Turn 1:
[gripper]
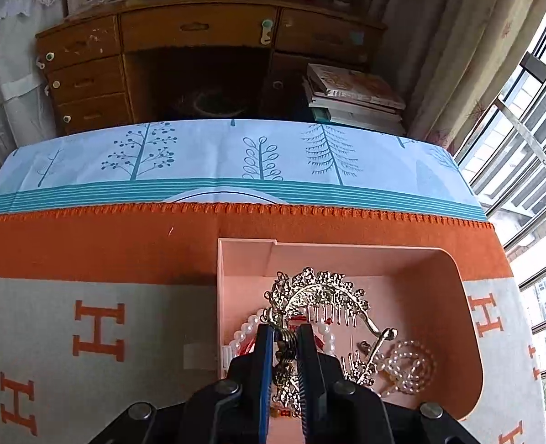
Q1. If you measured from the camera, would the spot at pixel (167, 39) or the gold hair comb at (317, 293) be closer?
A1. gold hair comb at (317, 293)

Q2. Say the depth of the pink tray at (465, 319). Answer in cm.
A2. 16.1

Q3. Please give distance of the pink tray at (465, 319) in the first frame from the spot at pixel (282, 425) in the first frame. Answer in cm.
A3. 14.9

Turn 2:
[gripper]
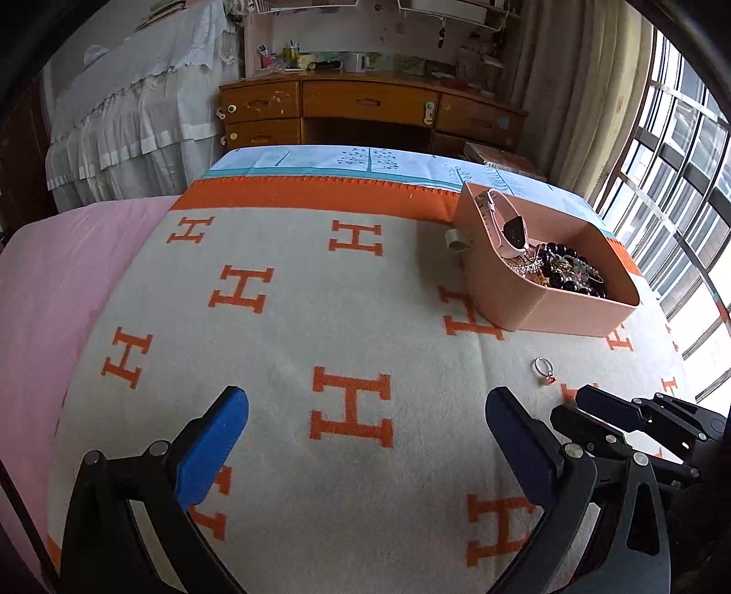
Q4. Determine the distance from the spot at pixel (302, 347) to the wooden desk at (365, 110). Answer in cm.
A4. 99.2

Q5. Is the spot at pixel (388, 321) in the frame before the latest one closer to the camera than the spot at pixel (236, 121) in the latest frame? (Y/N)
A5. Y

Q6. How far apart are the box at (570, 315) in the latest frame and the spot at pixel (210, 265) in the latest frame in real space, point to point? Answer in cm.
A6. 29.4

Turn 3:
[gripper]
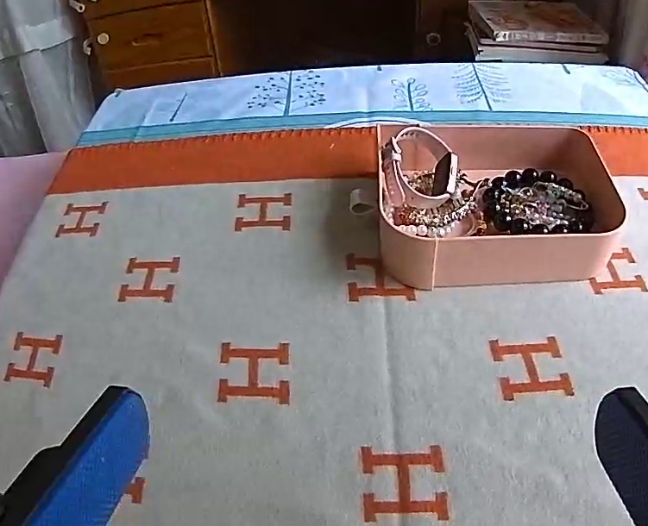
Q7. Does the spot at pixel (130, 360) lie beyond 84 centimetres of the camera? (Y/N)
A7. N

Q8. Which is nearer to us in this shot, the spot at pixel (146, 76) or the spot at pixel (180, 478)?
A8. spot at pixel (180, 478)

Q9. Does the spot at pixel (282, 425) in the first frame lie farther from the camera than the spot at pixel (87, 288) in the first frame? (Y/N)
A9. N

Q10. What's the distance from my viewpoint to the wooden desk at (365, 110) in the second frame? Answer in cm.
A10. 83.0

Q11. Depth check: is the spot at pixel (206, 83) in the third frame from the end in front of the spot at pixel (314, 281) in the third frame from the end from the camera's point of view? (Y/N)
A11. N

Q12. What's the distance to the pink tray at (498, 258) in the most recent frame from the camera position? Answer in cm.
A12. 33.5

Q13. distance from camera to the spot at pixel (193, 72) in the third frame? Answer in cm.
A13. 127.0

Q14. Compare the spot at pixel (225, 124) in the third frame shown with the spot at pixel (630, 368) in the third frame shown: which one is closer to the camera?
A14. spot at pixel (630, 368) in the third frame shown

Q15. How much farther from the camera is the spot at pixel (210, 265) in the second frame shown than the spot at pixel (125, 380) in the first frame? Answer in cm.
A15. 6.5

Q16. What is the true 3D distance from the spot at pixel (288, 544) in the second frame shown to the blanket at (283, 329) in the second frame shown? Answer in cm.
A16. 13.2

